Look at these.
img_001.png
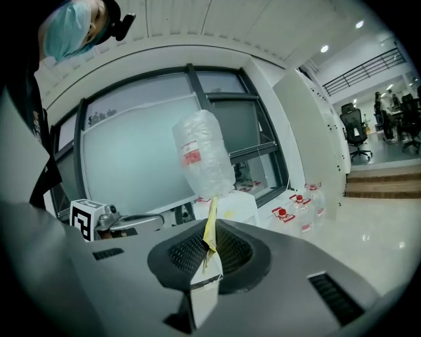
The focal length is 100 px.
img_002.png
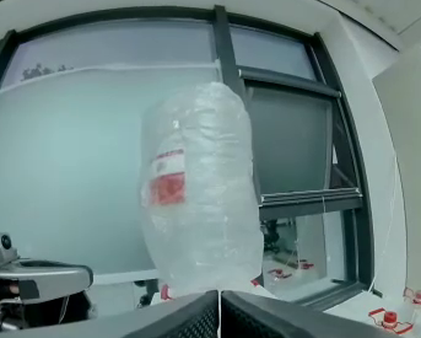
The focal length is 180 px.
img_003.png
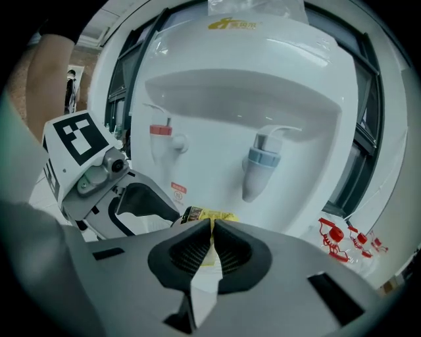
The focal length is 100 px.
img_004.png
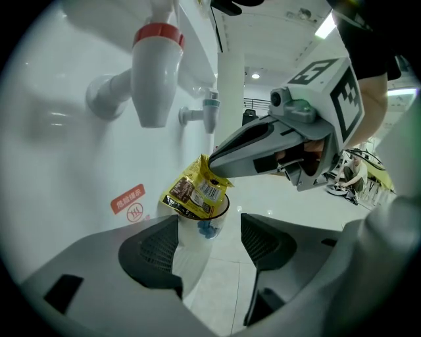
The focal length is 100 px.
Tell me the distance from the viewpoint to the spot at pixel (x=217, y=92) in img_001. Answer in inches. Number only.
43.9

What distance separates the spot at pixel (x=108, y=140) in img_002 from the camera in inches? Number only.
36.9

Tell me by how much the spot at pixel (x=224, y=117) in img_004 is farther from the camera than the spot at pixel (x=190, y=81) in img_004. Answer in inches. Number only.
41.9

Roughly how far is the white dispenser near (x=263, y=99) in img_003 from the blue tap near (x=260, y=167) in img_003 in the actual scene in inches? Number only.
3.3

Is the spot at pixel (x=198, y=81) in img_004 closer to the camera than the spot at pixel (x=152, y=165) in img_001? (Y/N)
Y

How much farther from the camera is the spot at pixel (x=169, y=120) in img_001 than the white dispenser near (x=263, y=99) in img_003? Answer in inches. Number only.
36.2

